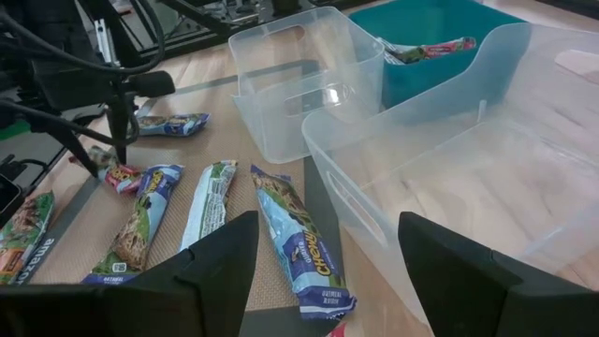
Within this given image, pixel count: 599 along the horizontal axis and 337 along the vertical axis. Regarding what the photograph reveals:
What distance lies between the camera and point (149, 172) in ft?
1.00

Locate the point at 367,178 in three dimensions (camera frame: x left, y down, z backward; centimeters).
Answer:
(-5.6, 0.7, -25.8)

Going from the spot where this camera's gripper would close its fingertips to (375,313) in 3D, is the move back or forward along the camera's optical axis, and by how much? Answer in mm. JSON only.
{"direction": "forward", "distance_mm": 68}

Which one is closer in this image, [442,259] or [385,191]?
[442,259]

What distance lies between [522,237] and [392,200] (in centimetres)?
8.4

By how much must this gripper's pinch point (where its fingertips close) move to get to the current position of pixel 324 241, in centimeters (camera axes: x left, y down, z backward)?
(-0.7, 3.3, -11.4)

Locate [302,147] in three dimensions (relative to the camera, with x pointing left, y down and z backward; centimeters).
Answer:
(-0.2, -2.2, -29.6)

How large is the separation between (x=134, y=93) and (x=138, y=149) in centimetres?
9.5

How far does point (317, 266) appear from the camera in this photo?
0.592ft

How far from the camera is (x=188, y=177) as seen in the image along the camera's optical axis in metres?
0.32

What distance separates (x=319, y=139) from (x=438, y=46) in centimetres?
22.8

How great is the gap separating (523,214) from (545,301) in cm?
18.8

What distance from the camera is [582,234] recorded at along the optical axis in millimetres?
183

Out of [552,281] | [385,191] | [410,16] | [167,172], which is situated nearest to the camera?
[552,281]

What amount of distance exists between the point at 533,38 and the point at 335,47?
9.43 inches

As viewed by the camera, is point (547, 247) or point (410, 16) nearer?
point (547, 247)

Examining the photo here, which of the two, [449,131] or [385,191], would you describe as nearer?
[385,191]

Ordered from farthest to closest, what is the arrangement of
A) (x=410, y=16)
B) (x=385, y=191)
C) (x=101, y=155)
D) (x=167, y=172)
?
(x=410, y=16) > (x=101, y=155) > (x=167, y=172) > (x=385, y=191)

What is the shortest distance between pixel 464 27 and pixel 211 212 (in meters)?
0.35

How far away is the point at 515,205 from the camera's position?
0.686 feet

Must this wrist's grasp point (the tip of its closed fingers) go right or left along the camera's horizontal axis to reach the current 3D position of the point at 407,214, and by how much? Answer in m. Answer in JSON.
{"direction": "right", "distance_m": 0.026}

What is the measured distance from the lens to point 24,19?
0.27 m

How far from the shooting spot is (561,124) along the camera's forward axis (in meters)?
0.25

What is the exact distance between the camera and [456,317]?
74 mm

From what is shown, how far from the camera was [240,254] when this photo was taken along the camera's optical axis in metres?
0.08

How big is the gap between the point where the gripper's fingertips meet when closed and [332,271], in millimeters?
85

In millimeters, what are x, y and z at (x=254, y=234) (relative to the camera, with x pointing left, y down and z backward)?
(15, 20, -97)
